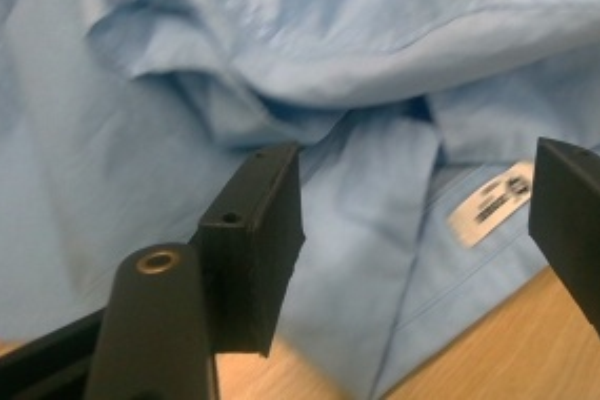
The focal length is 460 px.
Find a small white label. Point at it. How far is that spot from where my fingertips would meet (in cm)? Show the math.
Where the fingertips would meet: pixel (412, 173), depth ≈ 11.2 cm
Small white label: pixel (502, 194), depth ≈ 14.9 cm
Ahead = object depth − fingertip depth = 14.9 − 11.2 = 3.7 cm
Right of the fingertips ≈ 3.3 cm
Down from the fingertips ≈ 0.9 cm
Distance = √(ahead² + right² + down²) = √(3.7² + 3.3² + 0.9²) = 5.0 cm
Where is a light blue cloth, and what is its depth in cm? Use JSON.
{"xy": [167, 30], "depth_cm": 13.1}
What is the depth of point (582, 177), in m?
0.077
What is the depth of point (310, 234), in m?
0.134
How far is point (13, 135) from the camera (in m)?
0.163
